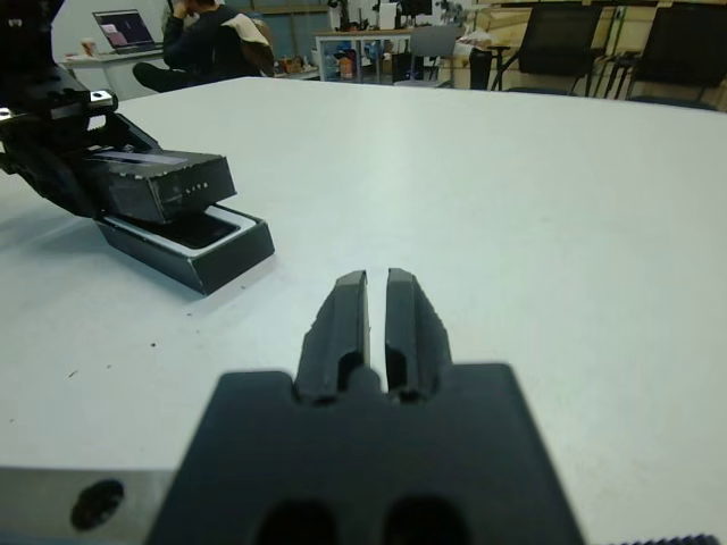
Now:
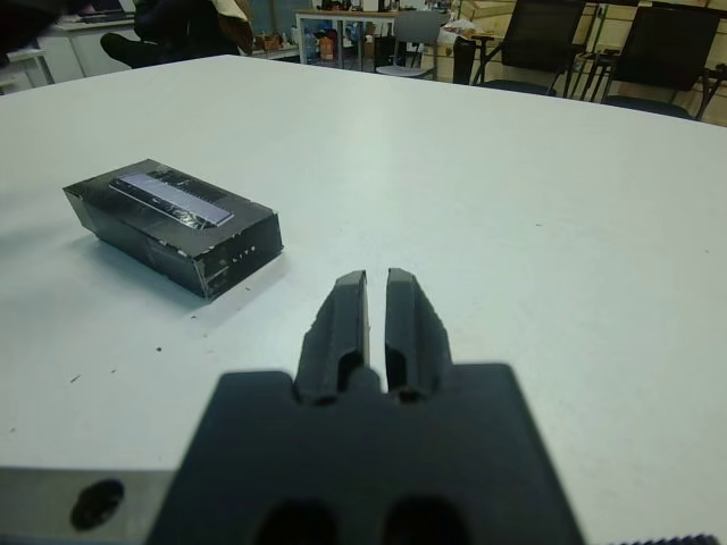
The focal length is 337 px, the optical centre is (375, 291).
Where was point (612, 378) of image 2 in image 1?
[623, 373]
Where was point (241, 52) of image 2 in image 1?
[263, 75]
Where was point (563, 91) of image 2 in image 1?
[584, 94]
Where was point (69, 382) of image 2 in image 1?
[67, 377]
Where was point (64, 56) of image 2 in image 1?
[98, 84]
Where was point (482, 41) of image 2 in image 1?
[498, 51]
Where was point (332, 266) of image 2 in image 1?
[332, 266]
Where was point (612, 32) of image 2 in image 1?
[632, 34]
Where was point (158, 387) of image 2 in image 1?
[148, 382]
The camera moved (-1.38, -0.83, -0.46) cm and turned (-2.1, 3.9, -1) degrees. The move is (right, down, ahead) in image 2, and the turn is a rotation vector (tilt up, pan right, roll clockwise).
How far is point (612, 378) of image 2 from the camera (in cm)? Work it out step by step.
In image 1: (623, 373)
Lens distortion: small
With the camera's turn undone = (623, 373) rotated by (2.1, -3.9, 1) degrees = (586, 361)
Disparity in x = 586 - 612 = -26 px
Pixels from centre = 586 - 375 = 211 px
Depth = (focal length × move right - pixels from centre × move ahead) / disparity = (337 × (-1.38) - 211 × (-0.46)) / (-26) = (-465.06 - (-97.06)) / (-26) = -368 / (-26) = 14.2 cm
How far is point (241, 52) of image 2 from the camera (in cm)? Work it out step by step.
In image 1: (263, 75)
Lens distortion: small
With the camera's turn undone = (263, 75) rotated by (2.1, -3.9, 1) degrees = (238, 49)
Disparity in x = 238 - 241 = -3 px, too small to triangulate
Estimated depth ≈ 191.8 cm
